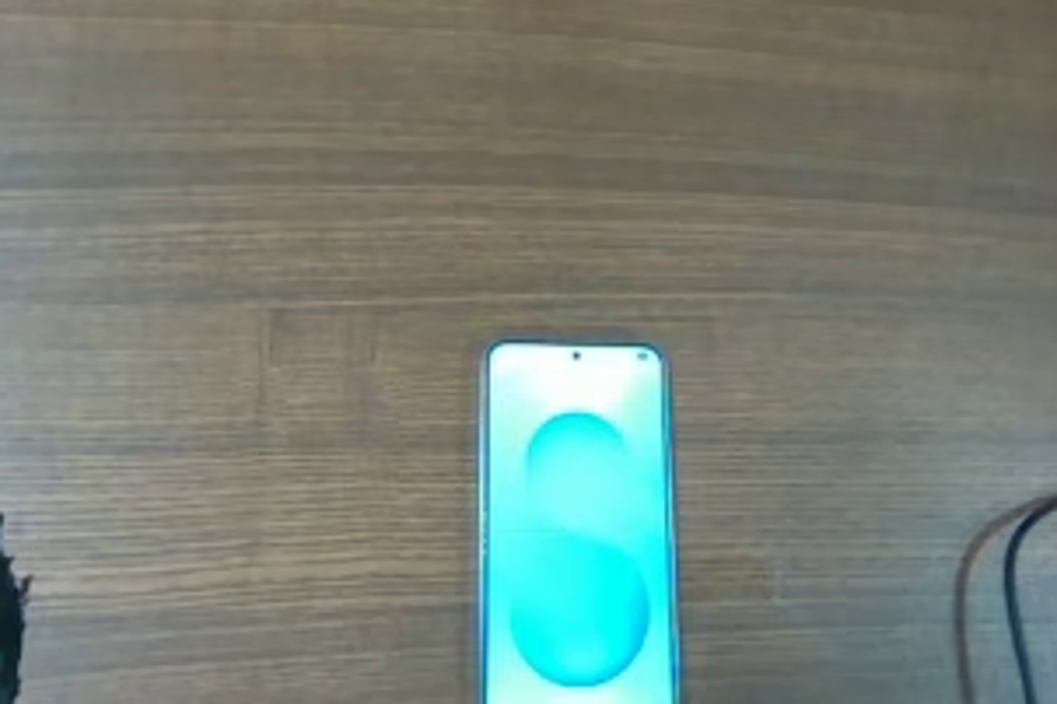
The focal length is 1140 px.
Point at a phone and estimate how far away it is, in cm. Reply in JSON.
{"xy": [579, 446], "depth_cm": 41.7}
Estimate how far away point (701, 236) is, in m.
0.46
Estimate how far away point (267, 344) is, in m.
0.41
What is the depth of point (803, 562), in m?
0.43
